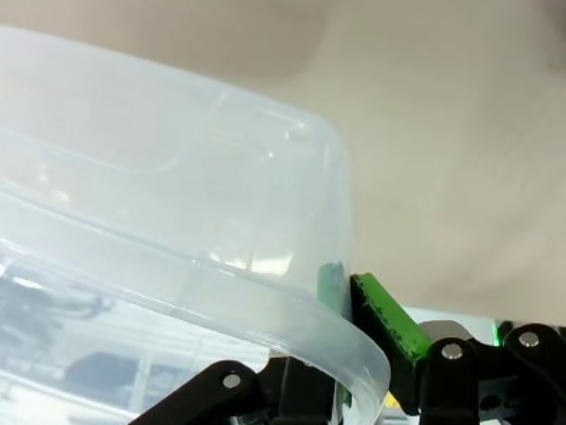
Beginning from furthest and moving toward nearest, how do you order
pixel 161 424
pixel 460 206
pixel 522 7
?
pixel 460 206, pixel 522 7, pixel 161 424

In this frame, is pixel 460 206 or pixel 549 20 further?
pixel 460 206

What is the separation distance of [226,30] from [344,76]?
77 mm

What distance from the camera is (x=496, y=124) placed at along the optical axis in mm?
324

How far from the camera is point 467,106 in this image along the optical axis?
1.042ft

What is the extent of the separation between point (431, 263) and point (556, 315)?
0.580 feet

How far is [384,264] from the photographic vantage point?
0.433 metres

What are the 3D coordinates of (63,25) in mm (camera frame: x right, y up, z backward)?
(-141, 115, -295)

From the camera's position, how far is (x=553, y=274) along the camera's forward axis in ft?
1.427

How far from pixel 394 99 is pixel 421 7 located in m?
0.065

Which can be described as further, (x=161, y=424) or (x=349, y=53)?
(x=349, y=53)

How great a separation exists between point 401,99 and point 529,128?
94mm

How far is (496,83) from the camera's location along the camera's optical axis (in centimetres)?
30.2

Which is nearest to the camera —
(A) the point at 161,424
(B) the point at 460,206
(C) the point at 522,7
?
(A) the point at 161,424

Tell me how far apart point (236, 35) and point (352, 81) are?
77 mm

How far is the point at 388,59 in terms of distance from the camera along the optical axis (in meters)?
0.298

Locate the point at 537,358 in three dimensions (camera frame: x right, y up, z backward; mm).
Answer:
(51, -30, -94)

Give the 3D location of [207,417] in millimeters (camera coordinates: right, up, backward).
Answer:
(-15, -39, -95)

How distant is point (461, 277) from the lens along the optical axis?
44.2 centimetres

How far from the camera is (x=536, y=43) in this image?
0.279 meters

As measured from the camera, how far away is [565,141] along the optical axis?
329 mm

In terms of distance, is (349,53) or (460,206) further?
(460,206)
